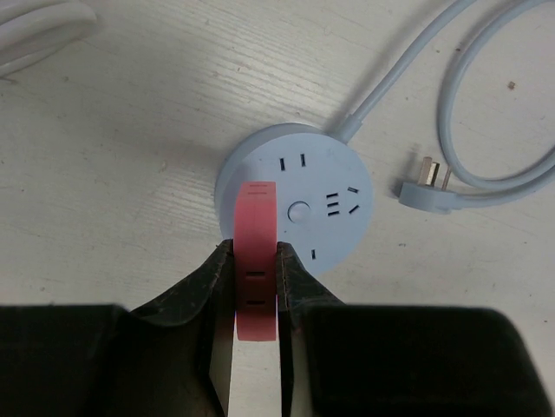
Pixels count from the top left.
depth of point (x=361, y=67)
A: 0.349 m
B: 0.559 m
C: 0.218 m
C
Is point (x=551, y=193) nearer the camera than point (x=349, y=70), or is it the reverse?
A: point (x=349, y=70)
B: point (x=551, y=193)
A
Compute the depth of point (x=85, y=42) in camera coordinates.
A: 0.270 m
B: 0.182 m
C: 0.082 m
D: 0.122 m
B
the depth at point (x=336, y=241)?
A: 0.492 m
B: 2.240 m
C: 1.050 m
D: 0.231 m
D
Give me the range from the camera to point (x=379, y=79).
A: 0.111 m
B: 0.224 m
B
